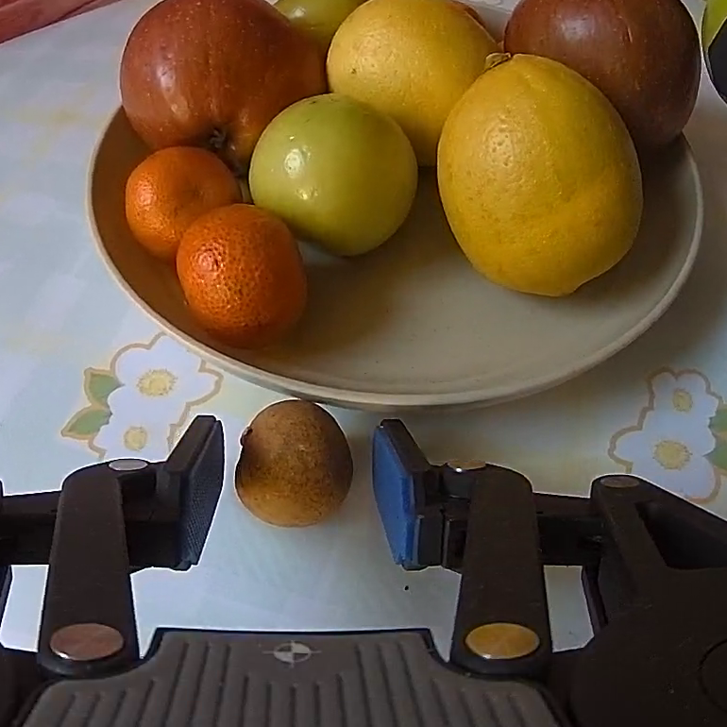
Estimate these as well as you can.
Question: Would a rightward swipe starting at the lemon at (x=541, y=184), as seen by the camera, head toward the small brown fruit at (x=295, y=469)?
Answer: no

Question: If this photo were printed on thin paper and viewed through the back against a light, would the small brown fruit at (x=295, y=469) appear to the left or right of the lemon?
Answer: right

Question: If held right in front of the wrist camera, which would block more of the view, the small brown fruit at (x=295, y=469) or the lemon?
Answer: the lemon

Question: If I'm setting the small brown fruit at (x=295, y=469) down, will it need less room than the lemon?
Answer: yes

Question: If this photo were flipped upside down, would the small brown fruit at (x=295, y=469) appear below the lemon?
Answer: no

